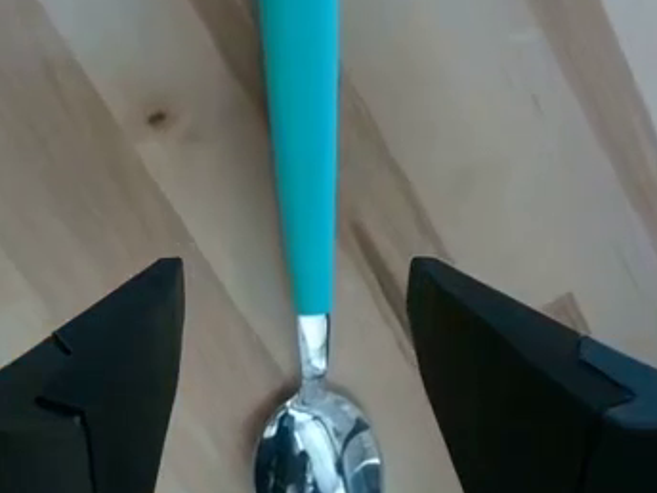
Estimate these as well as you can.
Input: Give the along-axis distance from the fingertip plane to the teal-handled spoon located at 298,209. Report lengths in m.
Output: 0.053
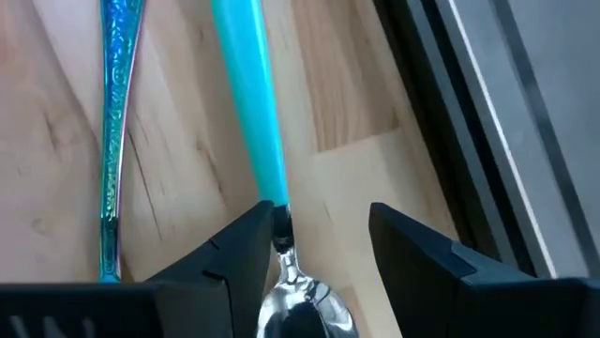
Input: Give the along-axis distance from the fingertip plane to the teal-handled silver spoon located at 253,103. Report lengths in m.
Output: 0.013
